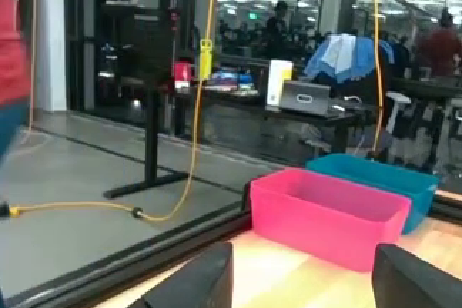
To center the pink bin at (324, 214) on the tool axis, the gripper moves 5.9 centimeters right and 15.9 centimeters down.
